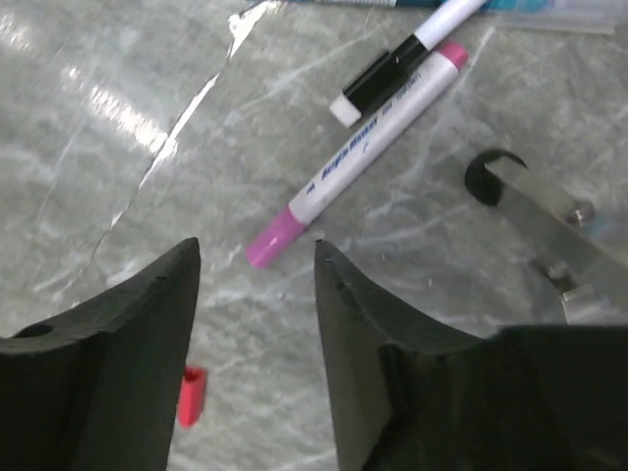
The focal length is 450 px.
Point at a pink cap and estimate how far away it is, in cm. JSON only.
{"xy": [283, 230], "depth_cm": 19.4}
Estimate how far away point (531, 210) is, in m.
0.147
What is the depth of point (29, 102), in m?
0.196
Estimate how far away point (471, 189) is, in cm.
19.0
